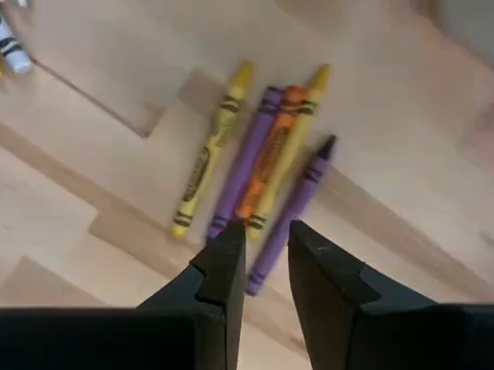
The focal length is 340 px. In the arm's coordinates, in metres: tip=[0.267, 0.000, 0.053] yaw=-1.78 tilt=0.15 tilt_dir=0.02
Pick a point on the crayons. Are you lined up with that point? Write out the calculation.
Crayons: at (258, 163)
Going straight down, the gripper lands at: (267, 196)
Error right in the image ≈ -0.005 m
Error up in the image ≈ 0.016 m
Image right, in the arm's axes = (cos(yaw), sin(yaw)) = (cos(-1.78), sin(-1.78)) = (-0.208, -0.978)
Image up, in the arm's axes = (-sin(yaw), cos(yaw)) = (0.978, -0.208)
Move = error right * image right + error up * image up = -0.005 * (-0.208, -0.978) + 0.016 * (0.978, -0.208) = (0.017, 0.002) m
Goal = tip + move = (0.267, 0.000) + (0.017, 0.002) = (0.284, 0.002) m
Length of the move = sqrt(0.017^2 + 0.002^2) = 0.017 m
Lined up (within 0.02 m)? 0.017 < 0.02, so yes
